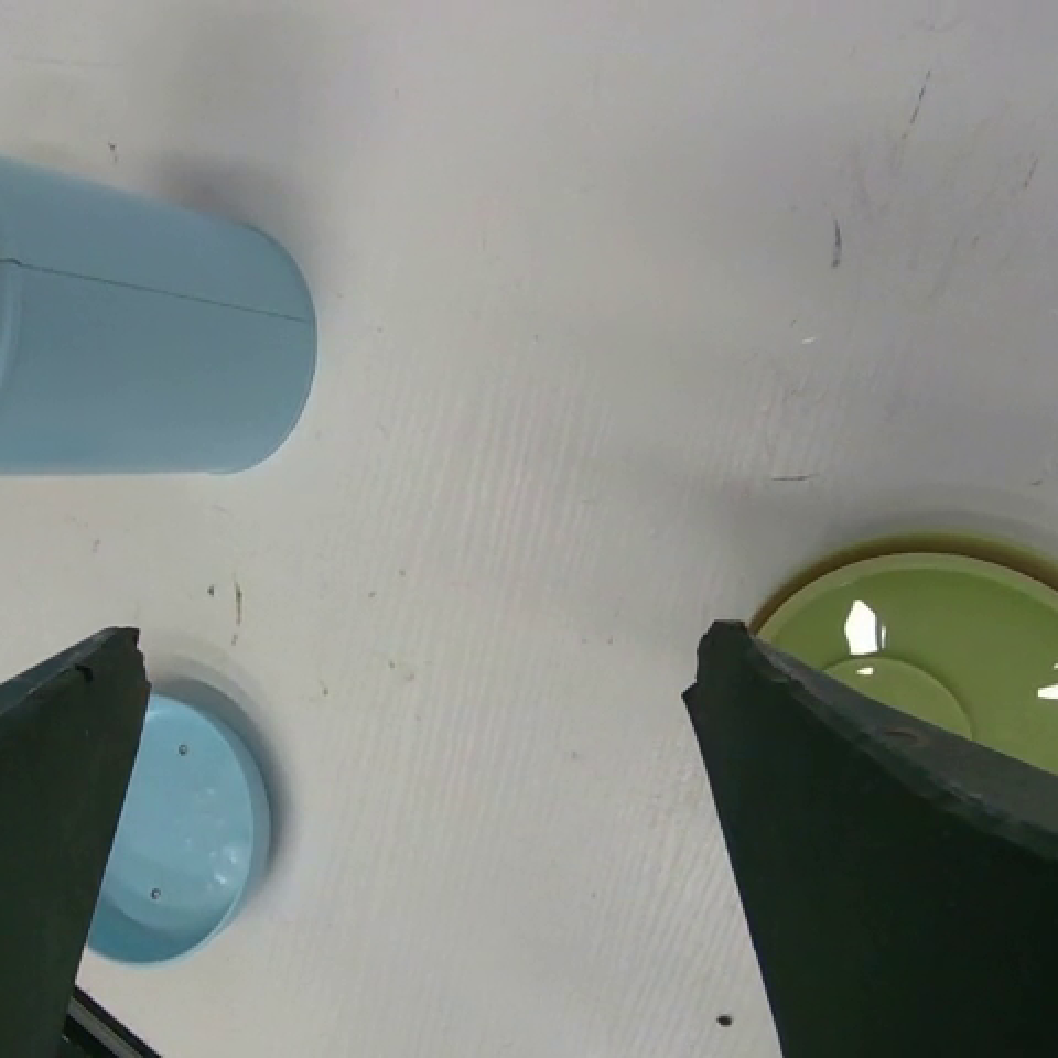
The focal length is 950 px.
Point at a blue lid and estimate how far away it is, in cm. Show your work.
Pixel: (186, 865)
Opposite edges: (159, 963), (222, 724)
Size in pixels = √((222 - 159)² + (963 - 724)²) = 247 px
Real size ≈ 10.4 cm
Depth = focal length × real size / size in pixels = 950 × 10.4 / 247 = 40.0 cm
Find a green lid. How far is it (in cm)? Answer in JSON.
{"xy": [946, 622], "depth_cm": 25.5}
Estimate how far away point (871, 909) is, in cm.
9.1
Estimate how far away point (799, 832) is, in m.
0.108
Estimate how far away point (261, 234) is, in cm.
38.2
